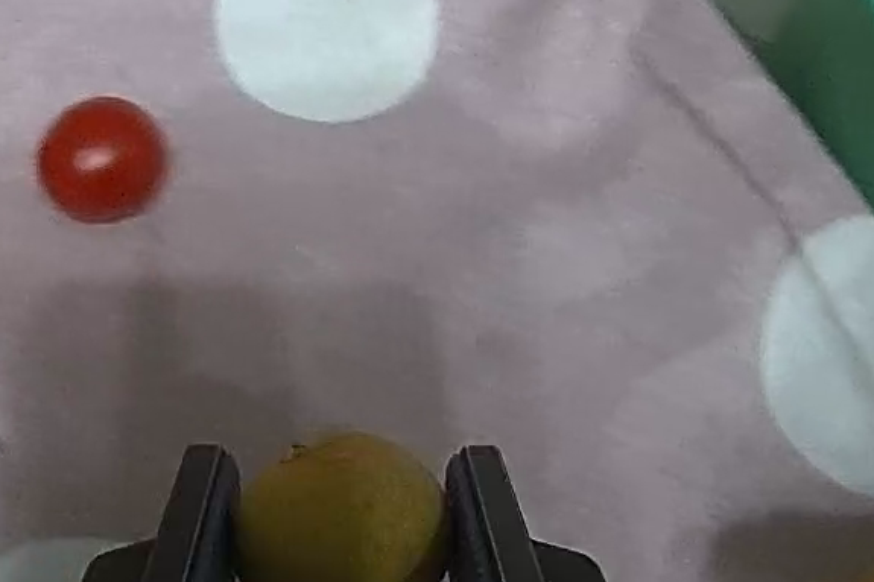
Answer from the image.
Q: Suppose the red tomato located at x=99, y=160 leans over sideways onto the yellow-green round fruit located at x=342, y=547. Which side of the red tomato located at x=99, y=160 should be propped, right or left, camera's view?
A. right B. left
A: A. right
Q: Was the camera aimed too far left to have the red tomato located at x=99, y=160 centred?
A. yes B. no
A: B. no
